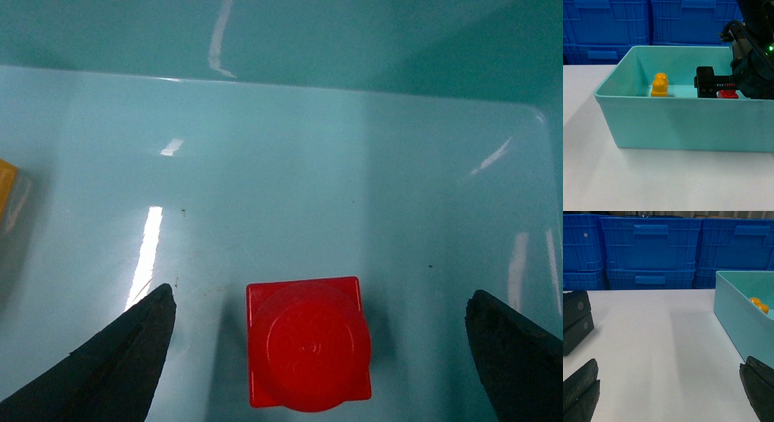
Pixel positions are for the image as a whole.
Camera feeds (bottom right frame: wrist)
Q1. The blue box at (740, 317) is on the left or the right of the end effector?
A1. right

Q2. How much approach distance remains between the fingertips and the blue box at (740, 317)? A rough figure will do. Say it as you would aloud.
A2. one hundred eighty-two millimetres

